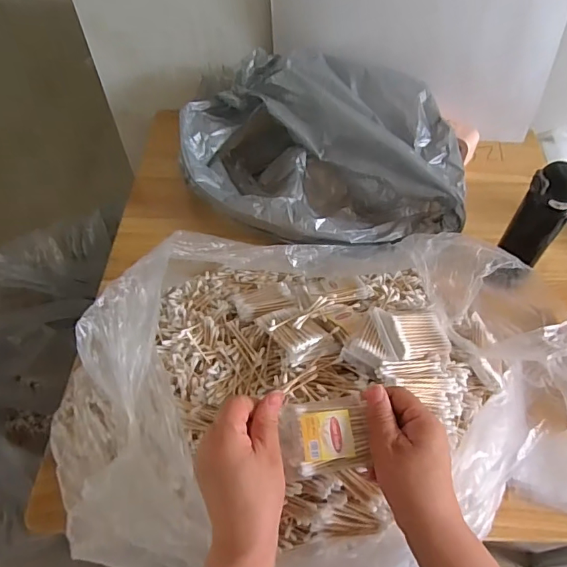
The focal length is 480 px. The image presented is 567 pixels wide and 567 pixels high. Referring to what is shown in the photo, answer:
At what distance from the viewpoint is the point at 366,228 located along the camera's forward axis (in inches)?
29.10

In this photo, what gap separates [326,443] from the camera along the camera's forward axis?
1.293ft

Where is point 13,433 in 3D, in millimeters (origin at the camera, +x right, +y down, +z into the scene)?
(-534, 300, 978)

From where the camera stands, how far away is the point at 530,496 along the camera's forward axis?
56.0cm

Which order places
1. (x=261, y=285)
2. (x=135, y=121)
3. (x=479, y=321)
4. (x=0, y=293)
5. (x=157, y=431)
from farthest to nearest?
(x=0, y=293) → (x=135, y=121) → (x=261, y=285) → (x=479, y=321) → (x=157, y=431)

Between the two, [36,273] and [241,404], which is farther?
[36,273]

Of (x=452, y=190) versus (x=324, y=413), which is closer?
(x=324, y=413)

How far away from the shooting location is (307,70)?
2.466ft

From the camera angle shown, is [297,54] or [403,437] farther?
[297,54]

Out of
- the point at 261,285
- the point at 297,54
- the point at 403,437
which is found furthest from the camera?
the point at 297,54

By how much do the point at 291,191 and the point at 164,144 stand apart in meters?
0.305

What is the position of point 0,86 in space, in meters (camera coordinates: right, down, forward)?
(-1.108, -0.773, 1.986)

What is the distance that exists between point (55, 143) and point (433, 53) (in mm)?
1342

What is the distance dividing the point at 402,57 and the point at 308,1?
7.21 inches

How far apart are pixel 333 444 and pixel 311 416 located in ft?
0.098

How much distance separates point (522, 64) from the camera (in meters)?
0.854

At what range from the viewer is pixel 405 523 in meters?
0.364

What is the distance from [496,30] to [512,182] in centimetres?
26.8

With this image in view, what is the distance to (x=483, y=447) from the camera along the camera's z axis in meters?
0.471

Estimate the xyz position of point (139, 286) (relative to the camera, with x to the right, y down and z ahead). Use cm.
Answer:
(-13.5, 0.4, 46.2)

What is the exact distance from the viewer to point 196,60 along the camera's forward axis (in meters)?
0.909

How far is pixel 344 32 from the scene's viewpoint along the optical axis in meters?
0.814

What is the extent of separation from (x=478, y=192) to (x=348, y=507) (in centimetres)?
67.4
